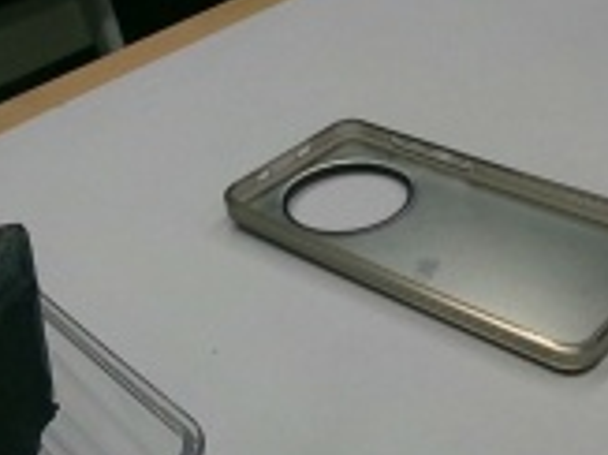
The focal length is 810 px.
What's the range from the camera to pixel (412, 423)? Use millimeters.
226 mm.
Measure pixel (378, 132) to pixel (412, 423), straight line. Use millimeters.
~181 mm
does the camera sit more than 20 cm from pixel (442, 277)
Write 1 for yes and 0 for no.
1
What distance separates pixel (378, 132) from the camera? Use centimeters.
Its depth is about 38 cm.
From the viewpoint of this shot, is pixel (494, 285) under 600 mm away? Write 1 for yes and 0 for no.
1
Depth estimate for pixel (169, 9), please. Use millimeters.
Its depth is about 2559 mm.
